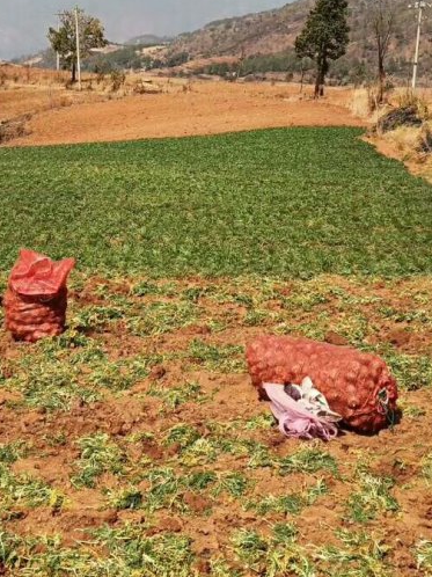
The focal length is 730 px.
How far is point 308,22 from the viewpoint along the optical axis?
51722mm

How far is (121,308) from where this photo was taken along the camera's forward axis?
33.5 feet

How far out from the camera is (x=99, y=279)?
1165 centimetres

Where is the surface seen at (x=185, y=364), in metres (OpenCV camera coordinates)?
(-0.35, 0.83, 8.48)

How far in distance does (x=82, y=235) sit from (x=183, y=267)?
9.44 feet

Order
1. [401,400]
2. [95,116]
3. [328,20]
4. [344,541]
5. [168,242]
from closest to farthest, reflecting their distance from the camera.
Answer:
[344,541] → [401,400] → [168,242] → [95,116] → [328,20]

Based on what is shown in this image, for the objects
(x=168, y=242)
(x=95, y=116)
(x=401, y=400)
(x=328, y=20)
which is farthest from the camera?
(x=328, y=20)

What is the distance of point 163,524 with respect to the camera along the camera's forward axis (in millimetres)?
5540

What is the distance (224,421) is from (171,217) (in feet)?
31.5

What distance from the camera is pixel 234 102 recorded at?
44.3 metres

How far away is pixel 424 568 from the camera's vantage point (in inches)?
207

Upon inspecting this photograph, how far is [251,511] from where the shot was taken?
5.73 meters

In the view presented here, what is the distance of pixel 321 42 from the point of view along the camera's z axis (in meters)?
51.2

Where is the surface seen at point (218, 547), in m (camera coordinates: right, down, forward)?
(0.00, 1.73, 5.33)

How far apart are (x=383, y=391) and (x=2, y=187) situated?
15.4 m

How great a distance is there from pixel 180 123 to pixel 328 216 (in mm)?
24134

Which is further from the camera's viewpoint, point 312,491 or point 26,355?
point 26,355

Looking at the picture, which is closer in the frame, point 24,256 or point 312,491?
point 312,491

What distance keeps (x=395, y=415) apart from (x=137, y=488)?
2.68 meters

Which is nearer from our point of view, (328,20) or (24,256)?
(24,256)

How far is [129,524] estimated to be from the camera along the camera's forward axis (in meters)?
5.49

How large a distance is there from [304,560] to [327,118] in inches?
1358

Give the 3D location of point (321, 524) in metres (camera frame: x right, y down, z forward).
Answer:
(0.74, 1.65, 5.61)
